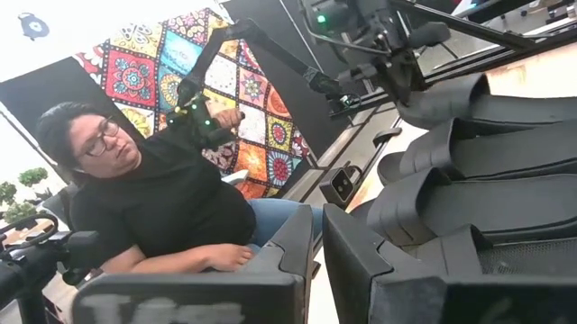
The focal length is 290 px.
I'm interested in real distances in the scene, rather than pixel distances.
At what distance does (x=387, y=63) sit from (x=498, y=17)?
78.2 centimetres

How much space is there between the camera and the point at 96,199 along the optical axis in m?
0.68

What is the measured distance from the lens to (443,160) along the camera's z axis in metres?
0.34

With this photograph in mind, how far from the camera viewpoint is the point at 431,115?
1.409ft

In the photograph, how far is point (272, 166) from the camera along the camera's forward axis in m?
2.44

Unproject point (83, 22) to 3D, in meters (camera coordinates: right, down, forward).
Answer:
(-1.768, -1.223, 2.493)

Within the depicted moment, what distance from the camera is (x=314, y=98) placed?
9.577 ft

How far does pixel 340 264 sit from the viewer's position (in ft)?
0.27

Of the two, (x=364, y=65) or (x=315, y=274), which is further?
(x=364, y=65)

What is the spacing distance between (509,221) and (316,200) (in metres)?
2.14

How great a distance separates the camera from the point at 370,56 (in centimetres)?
46.0

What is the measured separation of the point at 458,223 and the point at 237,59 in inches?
93.42

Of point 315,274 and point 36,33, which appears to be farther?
point 36,33

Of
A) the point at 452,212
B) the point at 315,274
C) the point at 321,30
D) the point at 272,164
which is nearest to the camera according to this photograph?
the point at 452,212

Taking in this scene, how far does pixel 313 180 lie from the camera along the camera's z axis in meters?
2.70

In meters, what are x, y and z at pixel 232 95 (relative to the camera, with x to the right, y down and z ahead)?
(-0.449, -0.537, 2.299)

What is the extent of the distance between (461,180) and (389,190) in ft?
0.26

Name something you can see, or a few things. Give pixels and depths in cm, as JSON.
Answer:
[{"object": "bench", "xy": [535, 77], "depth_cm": 49.3}]
